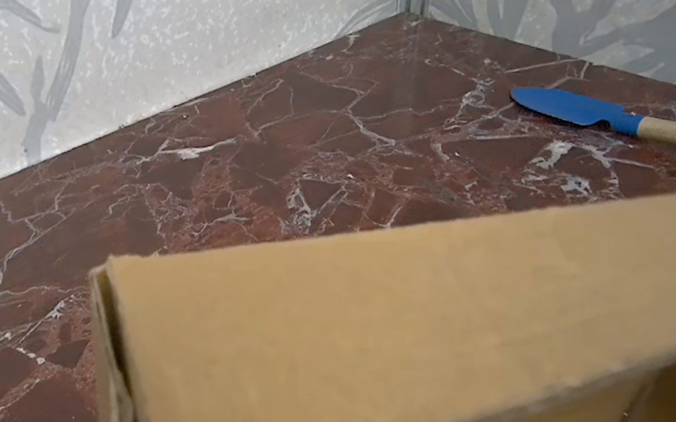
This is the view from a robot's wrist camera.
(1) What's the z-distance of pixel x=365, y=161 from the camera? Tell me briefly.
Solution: Pixel x=365, y=161 sits 593 mm from the camera.
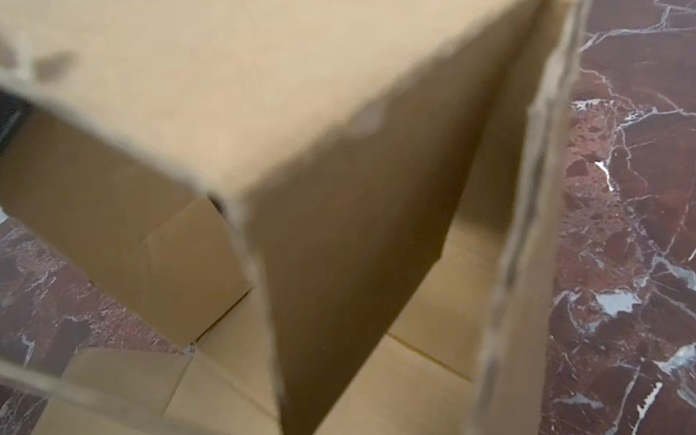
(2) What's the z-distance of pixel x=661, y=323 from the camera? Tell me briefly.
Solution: Pixel x=661, y=323 sits 226 mm from the camera.
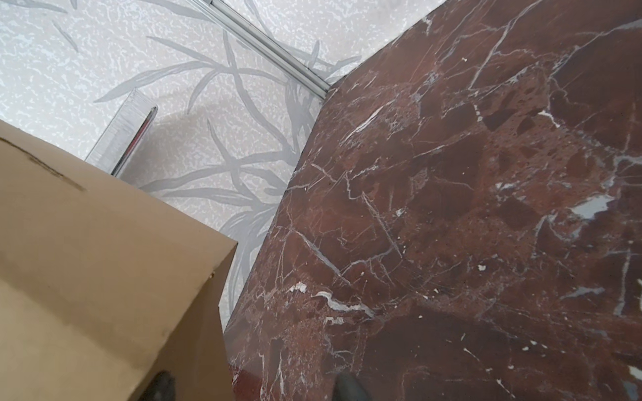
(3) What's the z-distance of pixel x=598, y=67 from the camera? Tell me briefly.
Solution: Pixel x=598, y=67 sits 319 mm from the camera.
